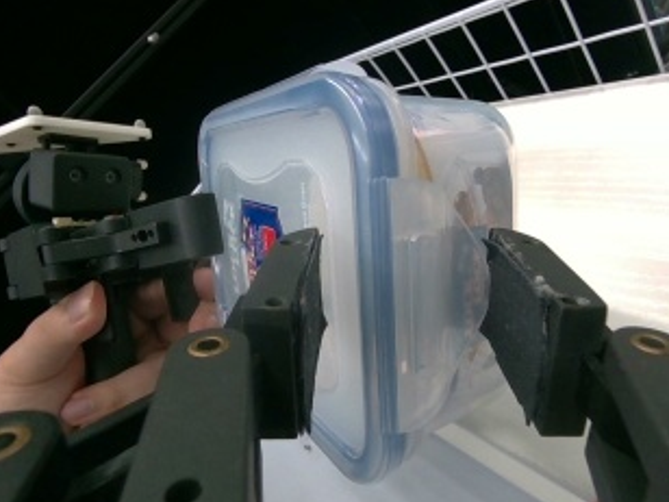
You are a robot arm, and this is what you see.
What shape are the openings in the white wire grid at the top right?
Roughly square
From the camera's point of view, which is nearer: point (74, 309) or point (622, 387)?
point (622, 387)
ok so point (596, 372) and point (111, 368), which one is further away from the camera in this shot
point (111, 368)
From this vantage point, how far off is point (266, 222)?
approximately 15.7 centimeters
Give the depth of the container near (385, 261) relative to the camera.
approximately 8.7 centimeters
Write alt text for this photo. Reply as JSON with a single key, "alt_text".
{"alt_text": "Black gripper jaws on either side of a clear plastic food box, with a hand holding a second gripper at the left and a white wire grid behind"}
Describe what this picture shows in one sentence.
A black gripper is closed around the edge of a clear plastic box with a blue-rimmed lid, while a hand holds another black gripper device on the left.
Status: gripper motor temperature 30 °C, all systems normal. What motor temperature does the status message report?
The status message reports a gripper motor temperature of 30 °C.
